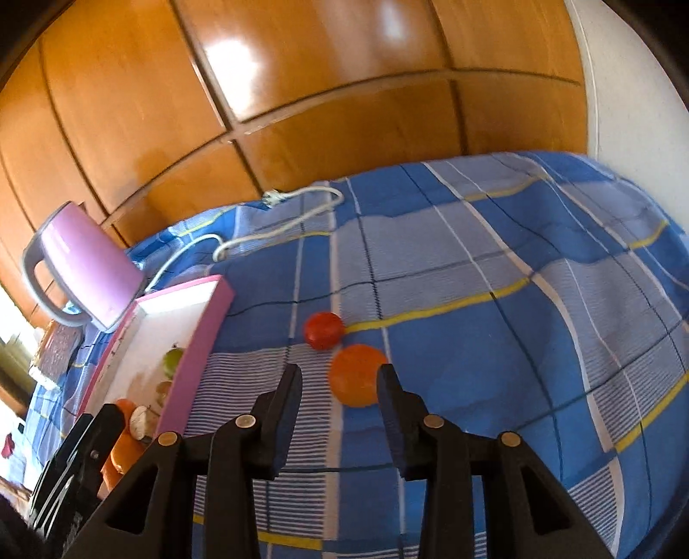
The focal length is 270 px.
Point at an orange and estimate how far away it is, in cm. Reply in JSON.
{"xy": [355, 365], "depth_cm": 15.2}
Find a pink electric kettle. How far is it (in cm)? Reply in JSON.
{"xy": [118, 282], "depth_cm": 34.1}
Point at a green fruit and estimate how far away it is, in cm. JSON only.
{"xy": [171, 360], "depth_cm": 19.9}
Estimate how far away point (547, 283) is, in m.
0.162
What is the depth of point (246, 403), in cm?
18.6
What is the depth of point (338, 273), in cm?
26.4
